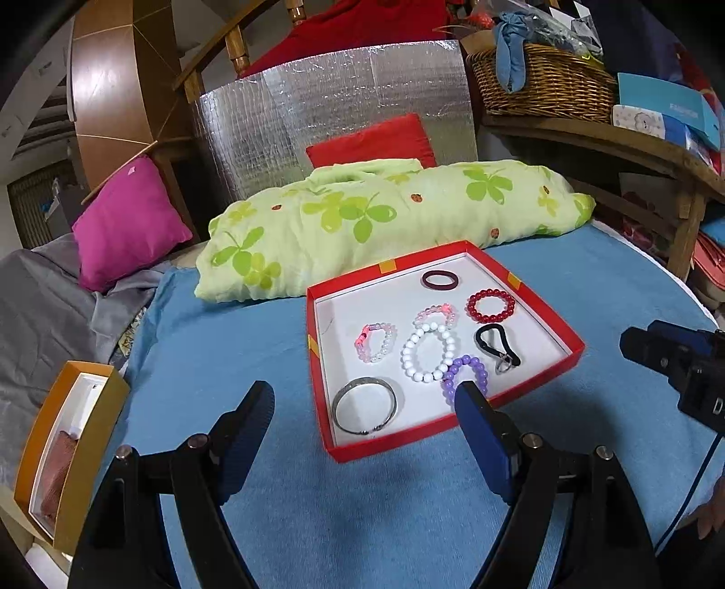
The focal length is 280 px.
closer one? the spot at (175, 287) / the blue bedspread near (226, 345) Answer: The blue bedspread near (226, 345), by the look of it.
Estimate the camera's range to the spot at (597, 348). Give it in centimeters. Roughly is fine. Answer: It's roughly 23cm from the lens.
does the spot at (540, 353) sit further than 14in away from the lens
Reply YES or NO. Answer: NO.
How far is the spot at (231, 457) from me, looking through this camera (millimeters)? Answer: 71mm or so.
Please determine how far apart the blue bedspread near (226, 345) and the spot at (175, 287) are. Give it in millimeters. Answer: Around 280mm.
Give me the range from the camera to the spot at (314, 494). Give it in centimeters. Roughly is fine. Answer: The spot at (314, 494) sits about 20cm away.
